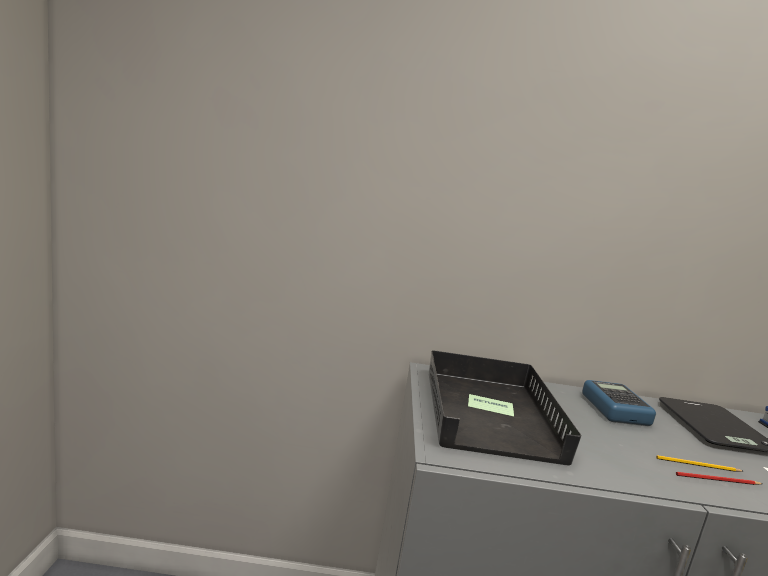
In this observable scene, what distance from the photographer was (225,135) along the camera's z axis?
117.3cm

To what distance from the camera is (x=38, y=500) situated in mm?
1346

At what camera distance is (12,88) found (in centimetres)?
105.6

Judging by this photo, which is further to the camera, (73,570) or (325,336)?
(73,570)

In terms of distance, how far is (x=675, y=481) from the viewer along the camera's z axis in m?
0.88

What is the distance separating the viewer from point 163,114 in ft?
3.83

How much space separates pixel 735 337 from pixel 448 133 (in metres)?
0.92

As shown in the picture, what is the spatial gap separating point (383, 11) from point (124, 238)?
0.86 meters

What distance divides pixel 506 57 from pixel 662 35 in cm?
35.7

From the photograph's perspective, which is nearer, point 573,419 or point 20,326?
point 573,419

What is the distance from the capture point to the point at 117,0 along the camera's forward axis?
1113 millimetres

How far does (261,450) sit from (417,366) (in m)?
0.53

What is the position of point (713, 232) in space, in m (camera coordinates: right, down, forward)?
(0.825, -0.139, 1.188)

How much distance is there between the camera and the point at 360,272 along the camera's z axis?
1.24m

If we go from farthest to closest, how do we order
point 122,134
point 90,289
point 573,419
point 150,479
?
point 150,479 > point 90,289 > point 122,134 > point 573,419

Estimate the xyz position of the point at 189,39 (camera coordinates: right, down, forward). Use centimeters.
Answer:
(-46.2, -59.0, 112.7)

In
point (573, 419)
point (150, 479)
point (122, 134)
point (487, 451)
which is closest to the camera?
point (487, 451)

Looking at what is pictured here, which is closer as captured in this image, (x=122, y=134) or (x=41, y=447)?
(x=122, y=134)

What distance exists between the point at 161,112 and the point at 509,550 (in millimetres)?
1223

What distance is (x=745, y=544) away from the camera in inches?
32.02

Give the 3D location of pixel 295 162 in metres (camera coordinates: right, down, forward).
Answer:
(-0.221, -0.313, 1.183)

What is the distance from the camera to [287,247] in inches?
48.46

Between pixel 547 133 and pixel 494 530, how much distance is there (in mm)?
883
